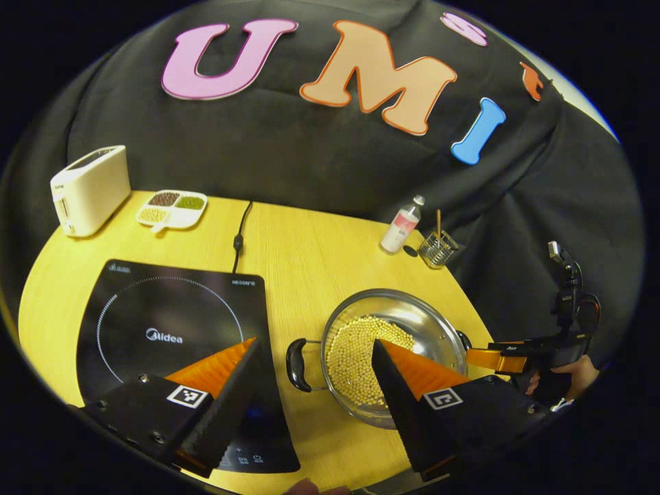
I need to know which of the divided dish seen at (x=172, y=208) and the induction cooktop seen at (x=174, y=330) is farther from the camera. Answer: divided dish
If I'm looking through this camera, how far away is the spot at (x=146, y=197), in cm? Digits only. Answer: 41.7
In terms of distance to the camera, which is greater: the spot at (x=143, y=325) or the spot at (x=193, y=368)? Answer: spot at (x=143, y=325)
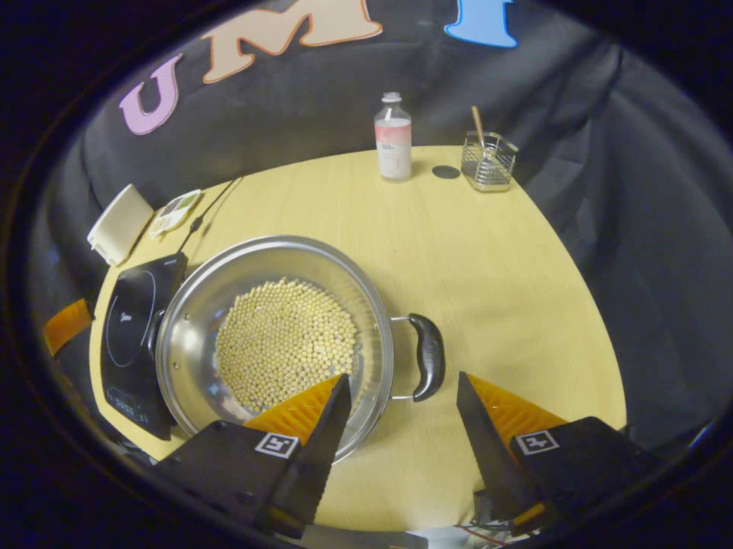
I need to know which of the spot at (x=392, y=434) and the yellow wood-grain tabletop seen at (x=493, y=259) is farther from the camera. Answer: yellow wood-grain tabletop seen at (x=493, y=259)
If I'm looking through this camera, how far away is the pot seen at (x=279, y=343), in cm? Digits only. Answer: 26.8
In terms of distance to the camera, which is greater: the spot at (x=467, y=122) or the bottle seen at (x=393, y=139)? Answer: spot at (x=467, y=122)
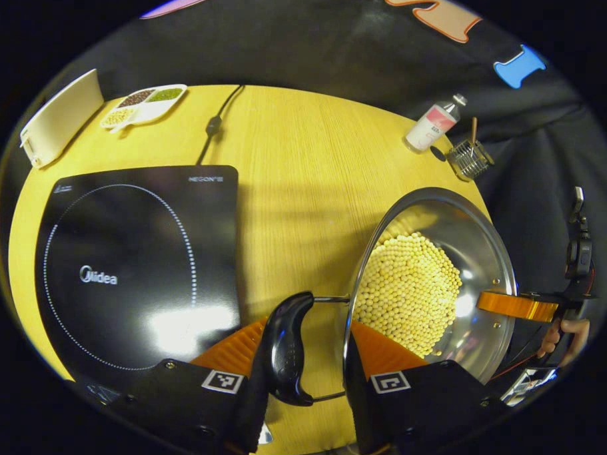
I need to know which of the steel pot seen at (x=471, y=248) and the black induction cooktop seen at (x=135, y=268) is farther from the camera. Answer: steel pot
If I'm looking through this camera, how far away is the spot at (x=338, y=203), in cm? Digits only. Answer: 28.1
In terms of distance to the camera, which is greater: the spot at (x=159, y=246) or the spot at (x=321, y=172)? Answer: spot at (x=321, y=172)
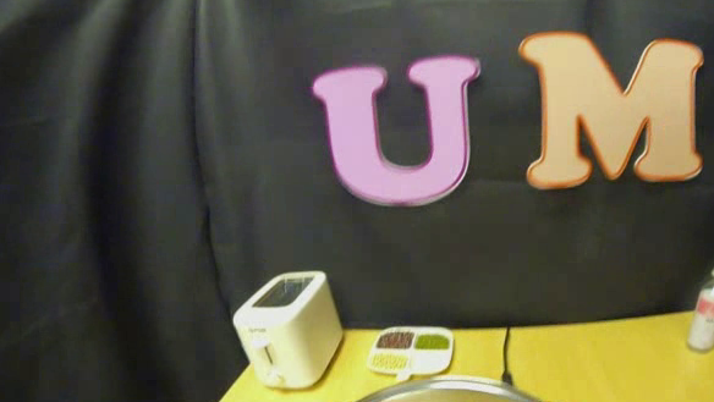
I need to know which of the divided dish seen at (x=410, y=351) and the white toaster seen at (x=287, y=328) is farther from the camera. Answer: divided dish
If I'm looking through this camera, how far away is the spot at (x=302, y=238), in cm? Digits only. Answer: 79.1
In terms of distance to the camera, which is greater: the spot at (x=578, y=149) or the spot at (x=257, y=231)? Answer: spot at (x=257, y=231)
